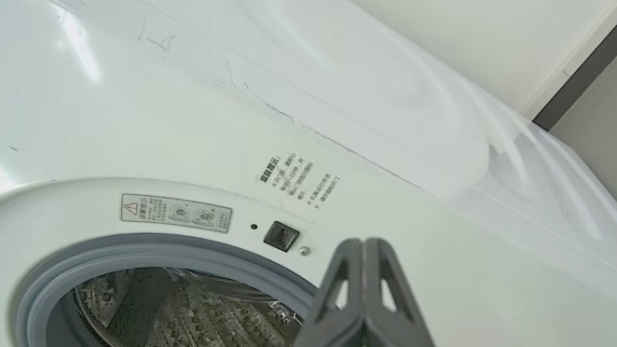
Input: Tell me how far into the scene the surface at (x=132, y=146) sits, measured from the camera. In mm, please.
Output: 316 mm
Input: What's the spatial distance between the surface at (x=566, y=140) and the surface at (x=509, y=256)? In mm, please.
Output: 634 mm
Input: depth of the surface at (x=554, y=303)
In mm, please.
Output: 360 mm
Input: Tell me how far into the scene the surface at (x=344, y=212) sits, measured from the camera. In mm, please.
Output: 327 mm
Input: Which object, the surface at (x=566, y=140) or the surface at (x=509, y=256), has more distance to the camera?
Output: The surface at (x=566, y=140)
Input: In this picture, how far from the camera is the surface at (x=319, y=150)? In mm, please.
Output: 307 mm
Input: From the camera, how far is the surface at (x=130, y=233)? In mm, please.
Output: 380 mm
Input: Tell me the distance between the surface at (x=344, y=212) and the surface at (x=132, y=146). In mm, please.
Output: 146 mm
